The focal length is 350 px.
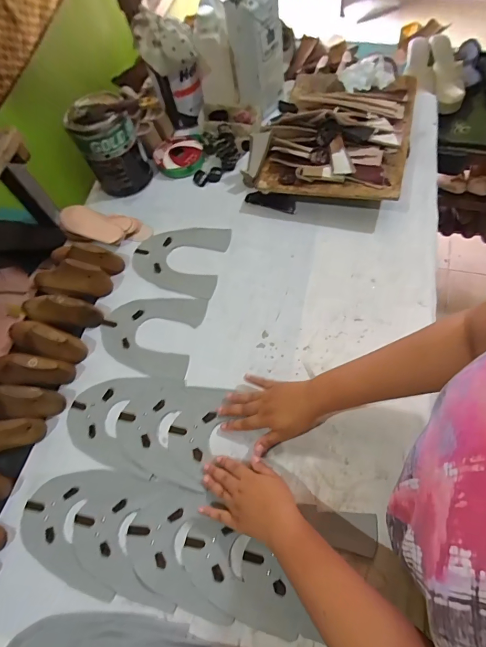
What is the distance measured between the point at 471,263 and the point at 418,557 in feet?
5.313

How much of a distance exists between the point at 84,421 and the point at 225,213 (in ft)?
1.481

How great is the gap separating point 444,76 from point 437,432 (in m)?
1.107

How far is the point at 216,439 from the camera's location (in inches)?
19.71

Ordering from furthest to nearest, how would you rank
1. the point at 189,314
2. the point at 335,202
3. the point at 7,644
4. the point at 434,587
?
the point at 335,202
the point at 189,314
the point at 7,644
the point at 434,587

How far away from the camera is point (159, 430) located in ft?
1.718

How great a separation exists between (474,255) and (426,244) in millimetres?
1112

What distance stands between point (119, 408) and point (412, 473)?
434 millimetres

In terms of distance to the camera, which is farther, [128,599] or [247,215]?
[247,215]

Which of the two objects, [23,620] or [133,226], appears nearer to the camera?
[23,620]

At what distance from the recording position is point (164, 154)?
2.712 ft

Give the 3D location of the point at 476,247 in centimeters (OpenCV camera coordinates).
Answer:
(102.2, -32.1, 148.2)

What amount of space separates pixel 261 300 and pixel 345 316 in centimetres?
14.4

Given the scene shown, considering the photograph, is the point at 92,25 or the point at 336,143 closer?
the point at 336,143

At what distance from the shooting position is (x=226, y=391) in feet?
1.778

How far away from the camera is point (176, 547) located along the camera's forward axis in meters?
0.431

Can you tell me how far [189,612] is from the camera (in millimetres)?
389

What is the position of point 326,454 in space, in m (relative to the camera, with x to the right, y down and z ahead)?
(0.118, 0.188, 0.459)

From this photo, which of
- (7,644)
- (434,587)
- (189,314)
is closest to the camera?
(434,587)

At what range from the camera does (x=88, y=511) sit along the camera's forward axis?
47.3 centimetres

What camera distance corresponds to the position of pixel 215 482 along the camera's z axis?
0.455 meters

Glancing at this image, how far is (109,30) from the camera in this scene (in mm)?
1645

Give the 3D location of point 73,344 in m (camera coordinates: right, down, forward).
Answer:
(-0.259, 0.043, 0.595)
